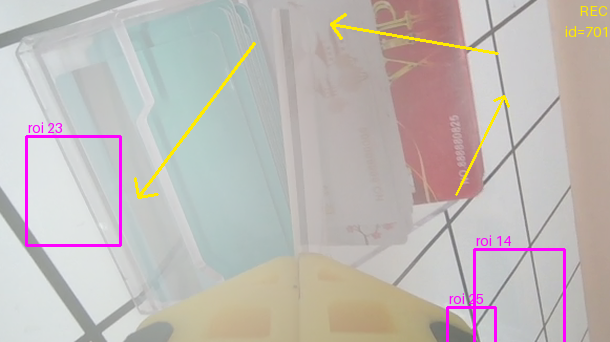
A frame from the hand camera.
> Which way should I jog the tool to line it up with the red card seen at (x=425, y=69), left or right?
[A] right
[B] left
A
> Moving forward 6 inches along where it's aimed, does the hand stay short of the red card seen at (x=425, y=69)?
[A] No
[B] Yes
A
